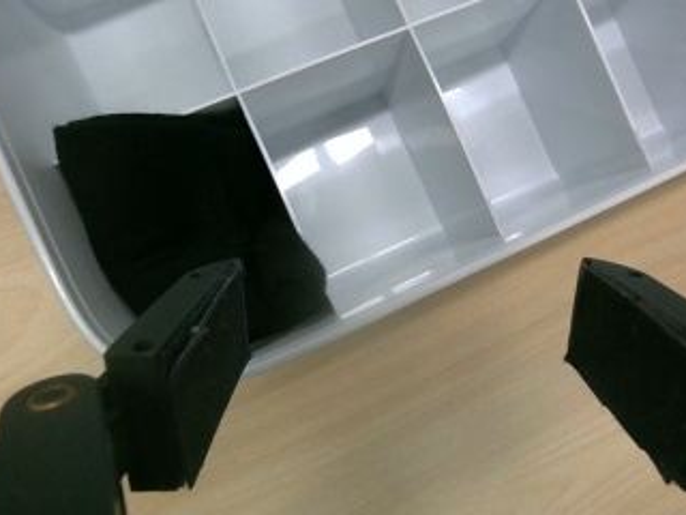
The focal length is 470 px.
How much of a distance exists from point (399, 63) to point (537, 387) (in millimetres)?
156

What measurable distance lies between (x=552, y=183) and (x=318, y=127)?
0.110 meters

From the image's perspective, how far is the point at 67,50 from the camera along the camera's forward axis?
0.192 metres

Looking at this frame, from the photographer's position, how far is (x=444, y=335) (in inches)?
8.26

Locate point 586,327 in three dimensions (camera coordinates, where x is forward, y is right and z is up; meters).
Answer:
(0.091, 0.049, -0.014)

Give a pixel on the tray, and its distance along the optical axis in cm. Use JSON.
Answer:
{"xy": [16, 183], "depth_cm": 11.9}

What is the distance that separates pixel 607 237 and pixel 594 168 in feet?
0.165

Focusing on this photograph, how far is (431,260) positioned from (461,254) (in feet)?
0.071

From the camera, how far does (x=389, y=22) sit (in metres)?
0.164

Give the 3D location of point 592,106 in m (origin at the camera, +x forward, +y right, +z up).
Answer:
(0.172, 0.095, 0.058)

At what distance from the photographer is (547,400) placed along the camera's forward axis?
0.215 metres

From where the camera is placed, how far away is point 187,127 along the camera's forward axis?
0.142 meters

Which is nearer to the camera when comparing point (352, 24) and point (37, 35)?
point (37, 35)

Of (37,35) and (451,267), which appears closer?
(451,267)

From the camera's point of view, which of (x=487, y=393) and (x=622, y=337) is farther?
(x=487, y=393)

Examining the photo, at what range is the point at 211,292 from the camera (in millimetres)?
83

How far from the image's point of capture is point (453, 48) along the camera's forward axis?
191mm

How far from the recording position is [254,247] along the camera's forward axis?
0.156 meters
